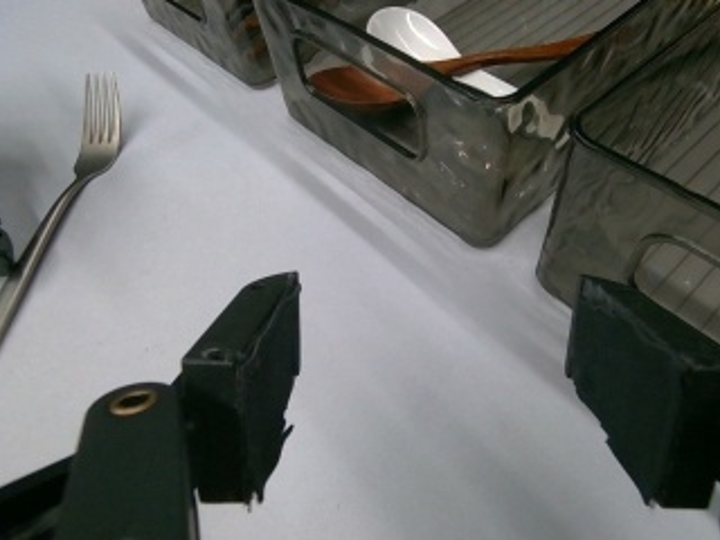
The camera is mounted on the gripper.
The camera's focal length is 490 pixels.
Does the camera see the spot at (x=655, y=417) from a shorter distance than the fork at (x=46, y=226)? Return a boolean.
True
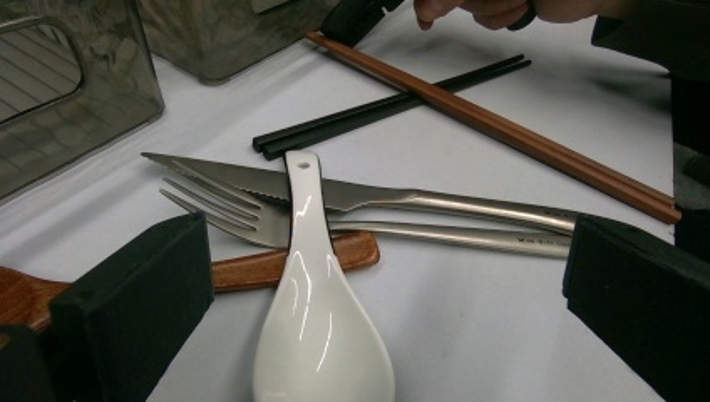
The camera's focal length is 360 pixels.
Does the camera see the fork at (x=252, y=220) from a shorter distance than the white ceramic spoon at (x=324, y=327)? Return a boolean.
False
